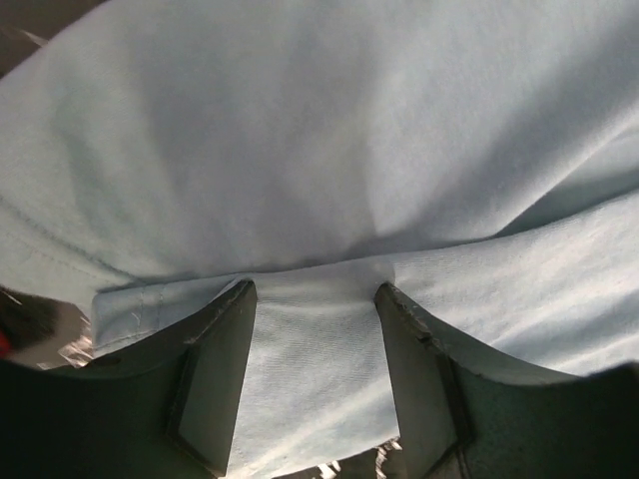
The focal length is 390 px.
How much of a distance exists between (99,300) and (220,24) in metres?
0.100

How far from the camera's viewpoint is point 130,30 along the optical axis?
0.102m

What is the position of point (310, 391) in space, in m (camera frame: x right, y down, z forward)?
(-0.005, 0.061, 0.160)

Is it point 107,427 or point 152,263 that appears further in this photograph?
point 152,263

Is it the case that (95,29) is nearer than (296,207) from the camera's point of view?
Yes

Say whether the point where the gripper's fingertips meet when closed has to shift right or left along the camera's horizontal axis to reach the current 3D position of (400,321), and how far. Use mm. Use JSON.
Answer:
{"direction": "right", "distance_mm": 26}

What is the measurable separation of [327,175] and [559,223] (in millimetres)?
88

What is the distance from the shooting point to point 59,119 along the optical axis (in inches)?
4.30

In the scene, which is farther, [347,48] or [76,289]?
[76,289]

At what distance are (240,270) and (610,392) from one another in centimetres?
11.7

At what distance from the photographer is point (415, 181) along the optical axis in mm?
132

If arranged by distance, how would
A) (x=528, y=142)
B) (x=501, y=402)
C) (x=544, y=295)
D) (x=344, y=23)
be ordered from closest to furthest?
1. (x=501, y=402)
2. (x=344, y=23)
3. (x=528, y=142)
4. (x=544, y=295)

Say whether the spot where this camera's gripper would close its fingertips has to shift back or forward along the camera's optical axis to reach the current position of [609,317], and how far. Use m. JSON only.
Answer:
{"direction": "forward", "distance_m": 0.019}

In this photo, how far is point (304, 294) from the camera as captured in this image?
145 mm

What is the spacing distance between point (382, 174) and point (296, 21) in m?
0.052

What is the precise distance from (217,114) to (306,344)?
0.091m

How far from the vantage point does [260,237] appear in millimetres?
135

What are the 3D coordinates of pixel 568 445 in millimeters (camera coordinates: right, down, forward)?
(27, 22, 43)

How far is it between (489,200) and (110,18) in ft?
0.416

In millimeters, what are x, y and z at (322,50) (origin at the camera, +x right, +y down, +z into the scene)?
(1, -55, 110)

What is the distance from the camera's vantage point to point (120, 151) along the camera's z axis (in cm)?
11.6

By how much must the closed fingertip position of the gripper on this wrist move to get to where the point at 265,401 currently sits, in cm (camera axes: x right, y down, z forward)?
(-2.1, 4.6, 1.1)

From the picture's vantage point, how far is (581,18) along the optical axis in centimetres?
11.2

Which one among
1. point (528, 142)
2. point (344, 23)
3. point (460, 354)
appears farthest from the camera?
point (528, 142)

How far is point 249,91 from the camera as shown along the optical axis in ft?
0.372

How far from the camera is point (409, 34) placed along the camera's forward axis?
0.363ft

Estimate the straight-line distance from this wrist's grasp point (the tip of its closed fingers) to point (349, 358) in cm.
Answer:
3.2
